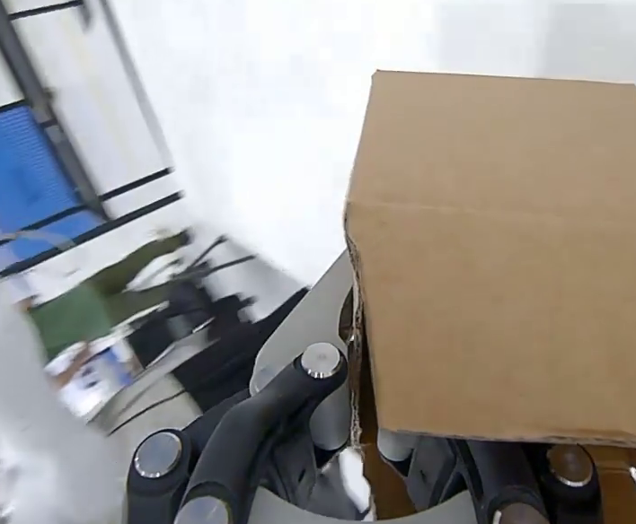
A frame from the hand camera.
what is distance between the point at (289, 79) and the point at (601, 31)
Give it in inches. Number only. 8.5
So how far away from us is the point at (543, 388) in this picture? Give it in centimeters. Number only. 6.1
